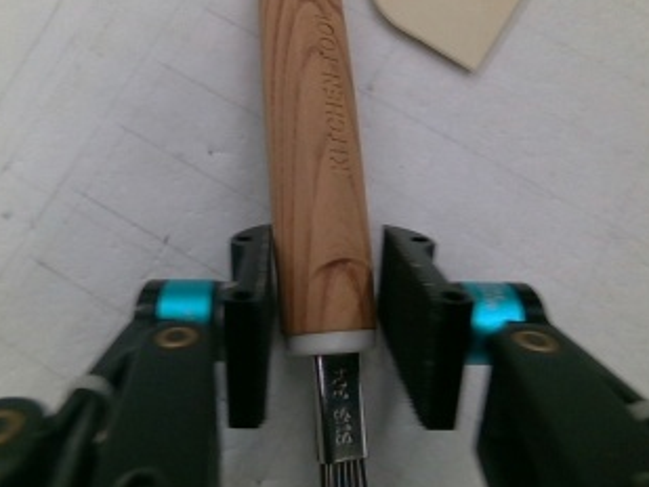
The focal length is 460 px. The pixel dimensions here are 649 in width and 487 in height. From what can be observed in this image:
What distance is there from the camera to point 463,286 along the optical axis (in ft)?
0.263

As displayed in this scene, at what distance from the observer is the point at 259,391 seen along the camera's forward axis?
0.074m

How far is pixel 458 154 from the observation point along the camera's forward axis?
119 millimetres

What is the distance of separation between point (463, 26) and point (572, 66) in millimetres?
31

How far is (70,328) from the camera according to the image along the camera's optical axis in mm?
103

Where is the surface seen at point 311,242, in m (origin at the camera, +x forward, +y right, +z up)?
(0.090, -0.003, 0.000)

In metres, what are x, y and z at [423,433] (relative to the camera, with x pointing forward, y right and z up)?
(0.108, 0.023, -0.044)

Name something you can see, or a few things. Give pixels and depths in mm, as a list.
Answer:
- handle (316,183): 95 mm

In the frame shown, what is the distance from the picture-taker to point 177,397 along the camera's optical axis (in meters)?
0.053

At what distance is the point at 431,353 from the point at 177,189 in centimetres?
7.2

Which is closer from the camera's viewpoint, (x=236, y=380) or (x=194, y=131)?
(x=236, y=380)

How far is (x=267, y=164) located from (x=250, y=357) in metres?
0.057

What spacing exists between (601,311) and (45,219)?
0.138 metres

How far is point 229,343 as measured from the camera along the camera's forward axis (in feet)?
0.231

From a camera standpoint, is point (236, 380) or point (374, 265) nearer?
point (236, 380)

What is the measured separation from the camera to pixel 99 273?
105 mm

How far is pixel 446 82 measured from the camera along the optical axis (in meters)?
0.122
